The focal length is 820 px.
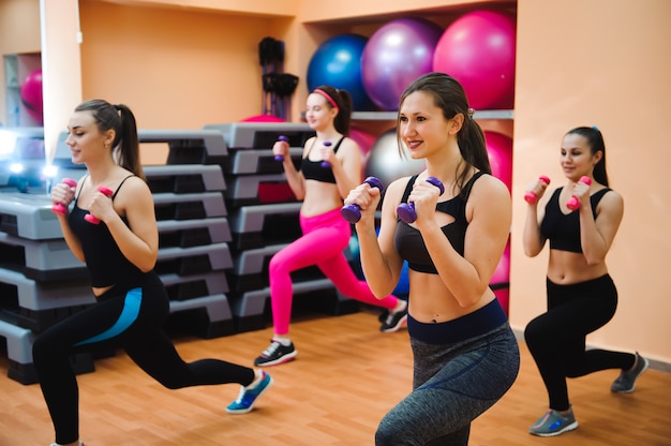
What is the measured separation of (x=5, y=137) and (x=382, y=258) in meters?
3.33

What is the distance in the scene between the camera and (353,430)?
3.48 m

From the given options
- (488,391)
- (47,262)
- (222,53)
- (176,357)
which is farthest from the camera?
(222,53)

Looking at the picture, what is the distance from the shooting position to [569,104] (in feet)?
14.9

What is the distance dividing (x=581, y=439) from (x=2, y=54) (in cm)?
380

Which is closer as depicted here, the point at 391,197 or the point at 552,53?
the point at 391,197

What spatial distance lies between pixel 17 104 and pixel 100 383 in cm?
182

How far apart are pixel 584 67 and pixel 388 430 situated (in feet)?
10.0

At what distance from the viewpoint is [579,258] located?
3.47 metres

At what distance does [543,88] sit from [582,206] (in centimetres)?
152

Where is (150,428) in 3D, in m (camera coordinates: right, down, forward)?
(-0.79, 0.88, 3.50)

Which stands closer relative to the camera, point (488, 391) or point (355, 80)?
point (488, 391)

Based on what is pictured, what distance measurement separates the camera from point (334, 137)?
15.3ft

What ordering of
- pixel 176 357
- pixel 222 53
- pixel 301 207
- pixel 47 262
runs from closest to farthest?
pixel 176 357 → pixel 47 262 → pixel 301 207 → pixel 222 53

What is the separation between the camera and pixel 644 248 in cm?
432

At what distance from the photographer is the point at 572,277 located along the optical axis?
350 cm

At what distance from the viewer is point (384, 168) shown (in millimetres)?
5184

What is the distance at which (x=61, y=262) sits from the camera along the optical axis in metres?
4.07

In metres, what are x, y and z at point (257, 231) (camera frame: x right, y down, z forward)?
(-0.49, 0.05, 5.14)

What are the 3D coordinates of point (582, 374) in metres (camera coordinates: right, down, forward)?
(1.08, 0.66, 3.57)

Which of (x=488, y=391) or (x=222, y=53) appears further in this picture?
(x=222, y=53)

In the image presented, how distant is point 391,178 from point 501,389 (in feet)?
10.0

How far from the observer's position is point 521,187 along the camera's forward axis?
4.77 m
